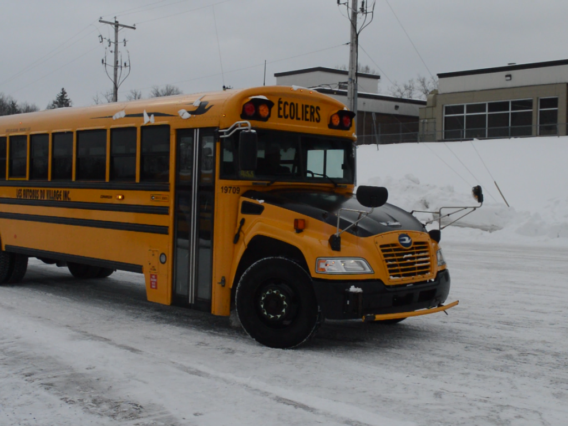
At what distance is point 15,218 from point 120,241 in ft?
8.59

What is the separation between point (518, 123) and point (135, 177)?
3433 cm

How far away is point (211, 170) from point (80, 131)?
2.50 m

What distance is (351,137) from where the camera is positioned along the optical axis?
755 cm

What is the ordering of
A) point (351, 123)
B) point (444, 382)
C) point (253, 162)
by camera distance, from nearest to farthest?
point (444, 382) < point (253, 162) < point (351, 123)

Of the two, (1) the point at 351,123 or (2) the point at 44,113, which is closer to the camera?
(1) the point at 351,123

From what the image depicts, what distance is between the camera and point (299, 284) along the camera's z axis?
5.88 metres

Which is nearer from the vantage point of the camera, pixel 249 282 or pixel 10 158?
pixel 249 282

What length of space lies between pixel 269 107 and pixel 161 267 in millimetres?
2103

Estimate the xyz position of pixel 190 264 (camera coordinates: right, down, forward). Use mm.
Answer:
(-977, 542, 6820)

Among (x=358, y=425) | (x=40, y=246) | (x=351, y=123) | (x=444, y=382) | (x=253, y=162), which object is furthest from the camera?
(x=40, y=246)

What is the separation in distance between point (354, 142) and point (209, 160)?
6.30ft

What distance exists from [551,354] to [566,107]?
33183 millimetres

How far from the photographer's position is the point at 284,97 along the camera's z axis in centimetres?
685

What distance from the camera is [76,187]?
27.1 ft

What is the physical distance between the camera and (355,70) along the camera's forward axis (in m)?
22.6

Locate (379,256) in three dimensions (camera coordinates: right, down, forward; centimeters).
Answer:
(84, 38, 573)

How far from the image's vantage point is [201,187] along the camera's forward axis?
264 inches

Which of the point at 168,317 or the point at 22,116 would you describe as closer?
the point at 168,317

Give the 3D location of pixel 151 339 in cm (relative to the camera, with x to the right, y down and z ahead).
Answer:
(-131, 125, 645)

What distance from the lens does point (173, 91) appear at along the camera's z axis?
75625 mm

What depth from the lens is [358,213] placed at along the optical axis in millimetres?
6023

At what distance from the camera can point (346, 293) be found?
18.6 ft
